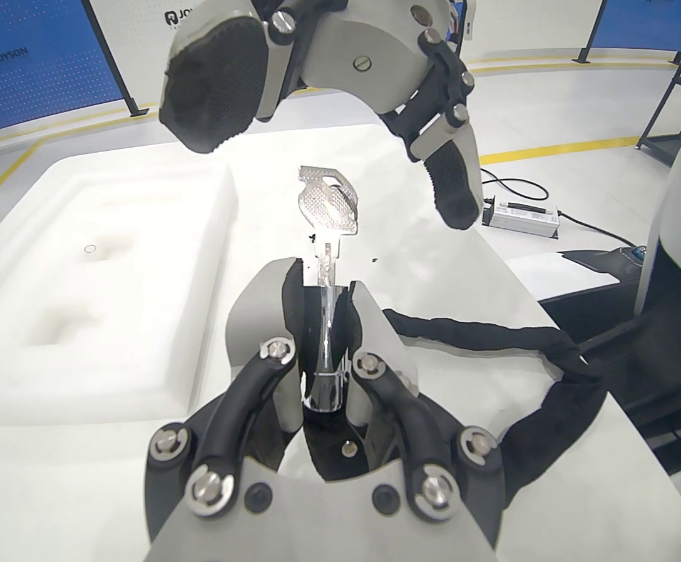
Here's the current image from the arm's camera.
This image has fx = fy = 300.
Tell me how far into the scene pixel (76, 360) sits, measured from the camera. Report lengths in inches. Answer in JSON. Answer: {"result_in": 7.3}
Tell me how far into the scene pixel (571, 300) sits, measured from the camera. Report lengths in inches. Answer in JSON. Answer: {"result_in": 22.1}
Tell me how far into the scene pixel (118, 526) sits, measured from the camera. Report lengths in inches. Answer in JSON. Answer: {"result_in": 6.0}
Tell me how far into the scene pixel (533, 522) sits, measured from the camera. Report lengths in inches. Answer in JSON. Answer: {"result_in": 6.3}
